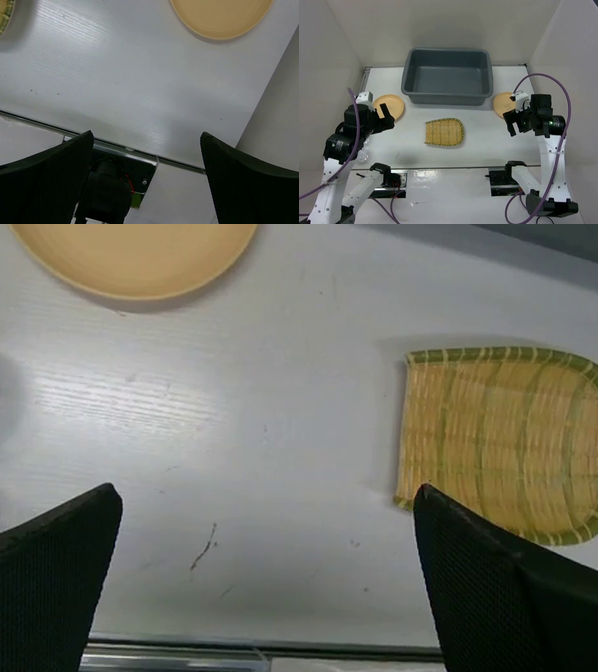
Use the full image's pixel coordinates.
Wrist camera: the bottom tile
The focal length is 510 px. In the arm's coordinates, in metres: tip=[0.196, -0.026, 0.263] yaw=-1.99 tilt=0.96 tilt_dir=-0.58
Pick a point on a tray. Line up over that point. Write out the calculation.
Tray: pixel (511, 442)
Spot straight below the gripper: (205, 473)
Gap right in the picture ≈ 0.269 m
Gap up in the picture ≈ 0.027 m
Picture right, in the arm's axes = (cos(yaw), sin(yaw)) = (cos(-1.99), sin(-1.99)) = (-0.407, -0.913)
Picture up, in the arm's axes = (-sin(yaw), cos(yaw)) = (0.913, -0.407)
Move = gap right * picture right + gap up * picture up = 0.269 * (-0.407, -0.913) + 0.027 * (0.913, -0.407) = (-0.085, -0.257) m
Target = tip + move = (0.196, -0.026) + (-0.085, -0.257) = (0.111, -0.283) m
Length of the move = sqrt((-0.085)^2 + (-0.257)^2) = 0.271 m
Already lined up (within 0.02 m)? 0.271 >= 0.02, so no
